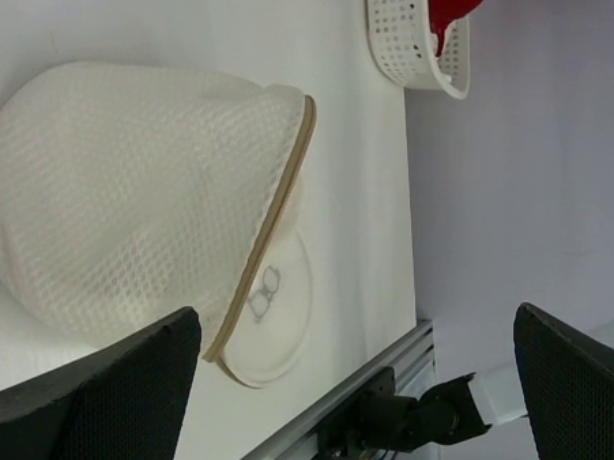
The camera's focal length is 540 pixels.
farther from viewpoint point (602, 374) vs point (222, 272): Point (222, 272)
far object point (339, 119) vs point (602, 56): Point (602, 56)
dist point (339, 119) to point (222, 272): 37.7 centimeters
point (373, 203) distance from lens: 69.1 centimeters
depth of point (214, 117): 26.6 centimeters
